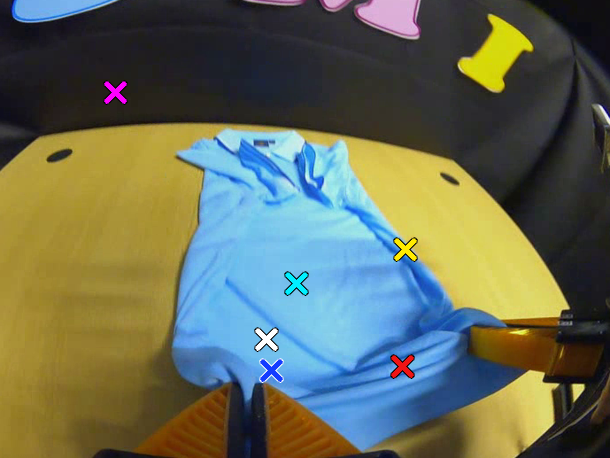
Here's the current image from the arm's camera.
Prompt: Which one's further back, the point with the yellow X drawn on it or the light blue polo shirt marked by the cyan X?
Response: The point with the yellow X drawn on it

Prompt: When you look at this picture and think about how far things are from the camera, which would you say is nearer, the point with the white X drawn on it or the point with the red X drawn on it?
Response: The point with the red X drawn on it

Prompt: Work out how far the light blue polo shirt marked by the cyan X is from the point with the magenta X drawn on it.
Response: 50.3 cm

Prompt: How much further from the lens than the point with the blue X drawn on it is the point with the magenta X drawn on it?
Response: 16.9 cm

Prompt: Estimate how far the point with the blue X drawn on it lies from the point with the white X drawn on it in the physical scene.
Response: 3.4 cm

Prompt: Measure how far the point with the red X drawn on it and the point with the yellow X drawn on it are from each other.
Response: 21.1 cm

